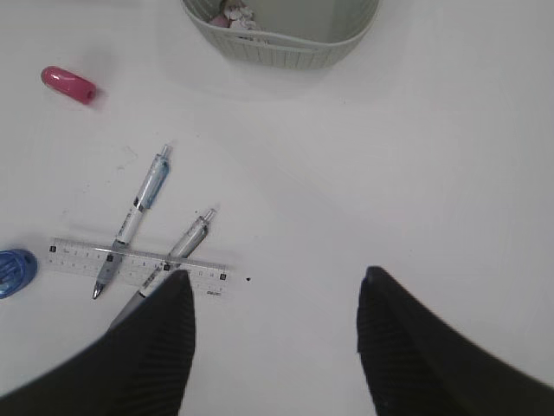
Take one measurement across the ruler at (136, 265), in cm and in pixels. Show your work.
Real span ≈ 3.0 cm
Opposite edges: (134, 285), (139, 252)
Span in pixels = √((139 − 134)² + (285 − 252)²) = 33 px
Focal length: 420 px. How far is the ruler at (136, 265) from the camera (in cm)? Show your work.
Depth = focal length × real span ÷ span in pixels = 420 × 3.0 ÷ 33 = 38.2 cm
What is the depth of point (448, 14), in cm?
39.9
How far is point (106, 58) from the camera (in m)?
0.397
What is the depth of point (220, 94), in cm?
39.6
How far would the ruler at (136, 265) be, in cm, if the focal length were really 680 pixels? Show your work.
Depth = focal length × real span ÷ span in pixels = 680 × 3.0 ÷ 33 = 61.8 cm
